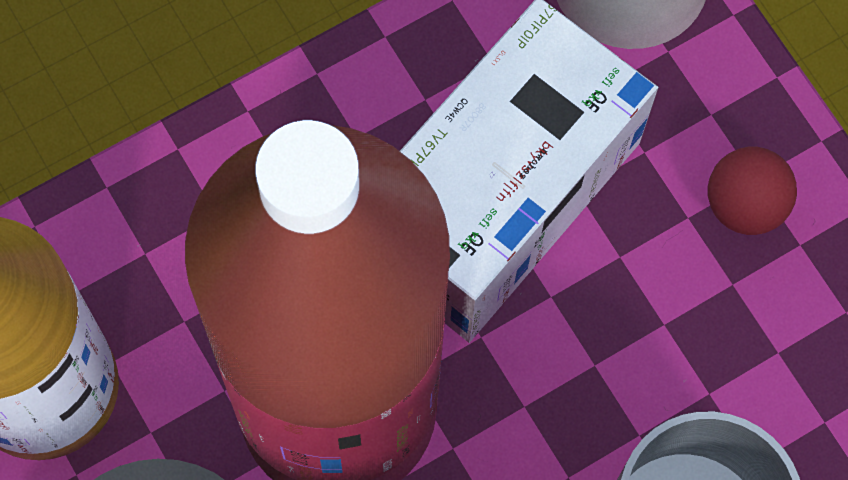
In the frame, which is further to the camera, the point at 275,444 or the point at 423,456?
the point at 423,456

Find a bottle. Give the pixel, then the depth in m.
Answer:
[324,300], 0.612 m

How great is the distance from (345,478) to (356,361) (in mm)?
180

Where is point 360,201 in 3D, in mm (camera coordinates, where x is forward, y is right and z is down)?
(596, -19, -12)

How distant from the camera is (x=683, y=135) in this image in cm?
91.3

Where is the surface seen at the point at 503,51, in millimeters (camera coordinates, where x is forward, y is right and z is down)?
(848, 34, -81)

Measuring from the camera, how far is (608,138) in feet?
2.743

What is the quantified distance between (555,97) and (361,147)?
0.224m

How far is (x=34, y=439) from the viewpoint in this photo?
0.823 meters

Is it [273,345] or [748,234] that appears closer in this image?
[273,345]

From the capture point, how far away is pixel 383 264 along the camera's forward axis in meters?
0.616

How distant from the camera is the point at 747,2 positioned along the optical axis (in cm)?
93.4

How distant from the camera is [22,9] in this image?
1.638 meters

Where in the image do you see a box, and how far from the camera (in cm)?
(525,153), 83.4 cm

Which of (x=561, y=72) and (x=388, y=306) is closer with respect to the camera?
(x=388, y=306)

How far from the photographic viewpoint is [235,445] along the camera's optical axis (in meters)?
0.866

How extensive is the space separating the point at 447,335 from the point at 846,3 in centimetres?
87.4

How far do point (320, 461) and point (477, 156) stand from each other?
15.2 cm

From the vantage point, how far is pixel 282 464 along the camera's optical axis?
801 mm
